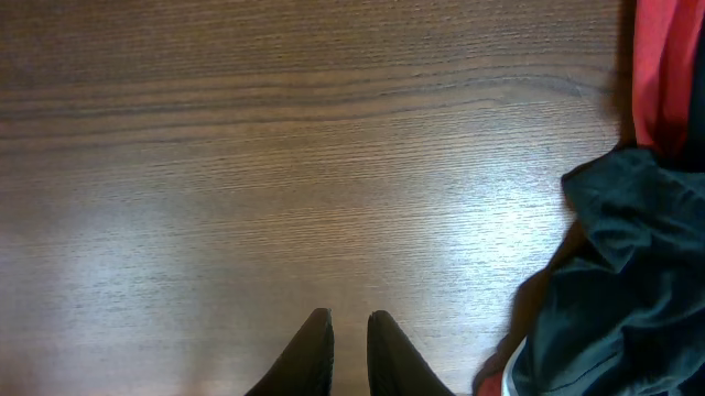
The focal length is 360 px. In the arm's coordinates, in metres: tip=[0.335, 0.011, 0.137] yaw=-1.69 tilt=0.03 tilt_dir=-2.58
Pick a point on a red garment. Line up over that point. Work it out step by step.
Red garment: pixel (669, 18)
Spot straight below the gripper: (346, 150)
Offset right in the picture ≈ 0.167 m
Offset up in the picture ≈ 0.075 m
Picture right, in the arm's axes = (cos(yaw), sin(yaw)) = (cos(-1.69), sin(-1.69)) = (-0.119, -0.993)
Picture up, in the arm's axes = (-sin(yaw), cos(yaw)) = (0.993, -0.119)
Move = offset right × picture right + offset up × picture up = 0.167 × (-0.119, -0.993) + 0.075 × (0.993, -0.119) = (0.055, -0.175) m
Goal = tip + move = (0.335, 0.011) + (0.055, -0.175) = (0.390, -0.164) m
Length of the move = √(0.055² + (-0.175)²) = 0.183 m
Lined up before moving (within 0.02 m)? 0.183 ≥ 0.02, so no
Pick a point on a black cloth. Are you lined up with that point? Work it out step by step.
Black cloth: pixel (615, 339)
Spot straight below the gripper: (346, 150)
Offset right in the picture ≈ 0.187 m
Offset up in the picture ≈ -0.125 m
Picture right, in the arm's axes = (cos(yaw), sin(yaw)) = (cos(-1.69), sin(-1.69)) = (-0.119, -0.993)
Picture up, in the arm's axes = (-sin(yaw), cos(yaw)) = (0.993, -0.119)
Move = offset right × picture right + offset up × picture up = 0.187 × (-0.119, -0.993) + (-0.125) × (0.993, -0.119) = (-0.146, -0.171) m
Goal = tip + move = (0.335, 0.011) + (-0.146, -0.171) = (0.189, -0.160) m
Length of the move = √((-0.146)² + (-0.171)²) = 0.225 m
Lined up (within 0.02 m)? 0.225 ≥ 0.02, so no
